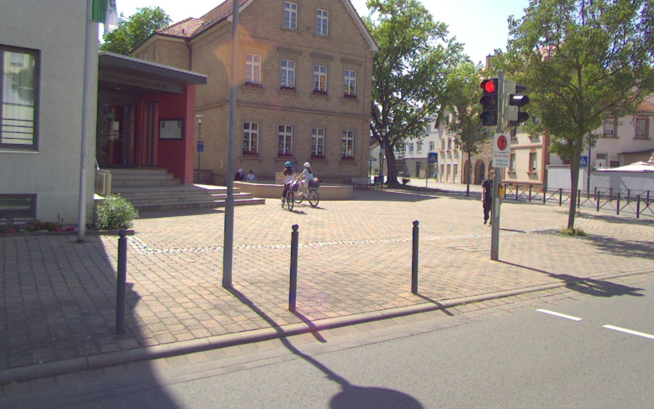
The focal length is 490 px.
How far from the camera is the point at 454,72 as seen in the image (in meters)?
44.0

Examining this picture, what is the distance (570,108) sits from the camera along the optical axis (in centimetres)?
1352

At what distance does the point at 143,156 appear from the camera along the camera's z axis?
18.7m

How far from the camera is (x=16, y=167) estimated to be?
9259 mm

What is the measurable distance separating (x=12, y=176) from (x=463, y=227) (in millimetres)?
10661

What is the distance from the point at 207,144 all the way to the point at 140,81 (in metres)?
15.6

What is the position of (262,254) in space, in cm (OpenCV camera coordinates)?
(-105, 78, 797)

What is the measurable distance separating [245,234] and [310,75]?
24090 millimetres

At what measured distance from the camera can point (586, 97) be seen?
41.9 feet

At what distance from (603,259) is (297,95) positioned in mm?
24904

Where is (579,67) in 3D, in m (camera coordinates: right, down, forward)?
(6.20, -3.25, 12.36)

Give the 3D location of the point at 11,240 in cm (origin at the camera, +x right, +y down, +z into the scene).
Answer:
(-501, 56, 755)

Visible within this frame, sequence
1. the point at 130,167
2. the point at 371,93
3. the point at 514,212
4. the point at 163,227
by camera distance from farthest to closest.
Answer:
the point at 371,93 → the point at 514,212 → the point at 130,167 → the point at 163,227

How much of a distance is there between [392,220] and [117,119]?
12.2 m

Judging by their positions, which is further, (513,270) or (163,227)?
(163,227)

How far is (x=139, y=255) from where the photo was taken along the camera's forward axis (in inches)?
292

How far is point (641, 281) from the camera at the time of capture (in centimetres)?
765

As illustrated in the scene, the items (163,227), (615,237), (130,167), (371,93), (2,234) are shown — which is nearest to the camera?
(2,234)

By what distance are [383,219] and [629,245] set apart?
5694 millimetres

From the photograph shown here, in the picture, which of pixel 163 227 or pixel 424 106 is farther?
pixel 424 106

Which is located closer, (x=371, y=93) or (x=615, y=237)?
(x=615, y=237)

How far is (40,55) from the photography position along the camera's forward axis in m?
9.30

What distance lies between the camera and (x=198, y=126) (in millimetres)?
32837
